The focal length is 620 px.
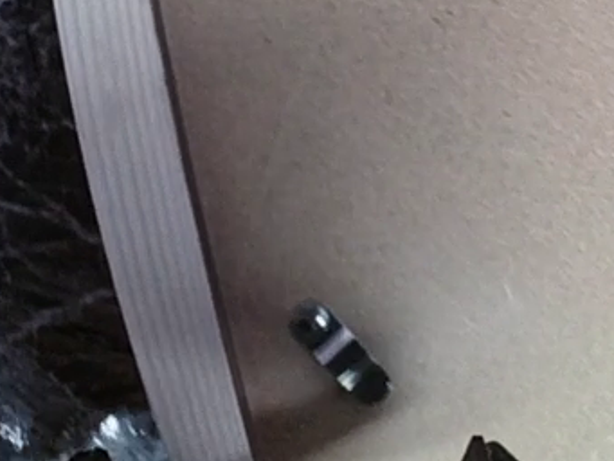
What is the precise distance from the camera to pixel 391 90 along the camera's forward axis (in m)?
0.116

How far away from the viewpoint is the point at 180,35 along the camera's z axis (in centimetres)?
10.4

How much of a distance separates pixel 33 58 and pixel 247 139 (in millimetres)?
41

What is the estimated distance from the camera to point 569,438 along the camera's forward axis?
15.1cm

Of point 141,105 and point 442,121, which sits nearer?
point 141,105

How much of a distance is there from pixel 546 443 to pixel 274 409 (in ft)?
0.247

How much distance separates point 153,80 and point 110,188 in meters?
0.020

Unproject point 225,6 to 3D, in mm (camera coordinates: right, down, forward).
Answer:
(-14, -40, 105)

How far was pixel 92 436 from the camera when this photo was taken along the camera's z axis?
4.56 inches

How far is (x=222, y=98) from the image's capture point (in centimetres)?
10.9

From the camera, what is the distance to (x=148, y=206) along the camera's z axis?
104 millimetres

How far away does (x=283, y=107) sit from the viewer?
11.2 centimetres

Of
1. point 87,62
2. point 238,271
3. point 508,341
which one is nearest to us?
point 87,62

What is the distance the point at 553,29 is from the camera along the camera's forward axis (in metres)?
0.122

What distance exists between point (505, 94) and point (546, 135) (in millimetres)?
14

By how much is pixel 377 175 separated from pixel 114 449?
0.077m

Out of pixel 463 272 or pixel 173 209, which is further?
pixel 463 272

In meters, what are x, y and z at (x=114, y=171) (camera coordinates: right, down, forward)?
(-0.033, -0.010, 0.102)

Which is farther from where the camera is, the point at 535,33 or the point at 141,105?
the point at 535,33

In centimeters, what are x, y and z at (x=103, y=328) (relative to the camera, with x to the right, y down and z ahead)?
(-3.8, 1.9, 11.2)

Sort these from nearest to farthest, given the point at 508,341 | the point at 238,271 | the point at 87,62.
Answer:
the point at 87,62, the point at 238,271, the point at 508,341

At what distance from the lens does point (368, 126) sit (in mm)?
117

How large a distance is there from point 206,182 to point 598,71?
91 mm
